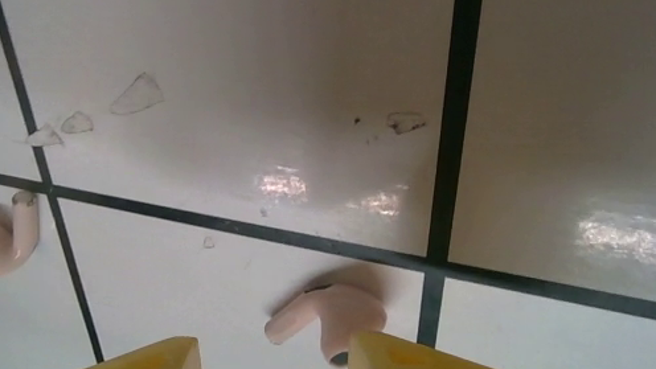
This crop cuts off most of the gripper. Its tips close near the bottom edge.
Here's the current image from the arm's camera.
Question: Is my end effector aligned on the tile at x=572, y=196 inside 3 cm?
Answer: no

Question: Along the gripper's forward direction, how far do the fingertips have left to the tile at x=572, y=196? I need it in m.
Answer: 0.007 m

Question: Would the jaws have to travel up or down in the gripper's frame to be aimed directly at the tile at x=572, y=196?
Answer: up

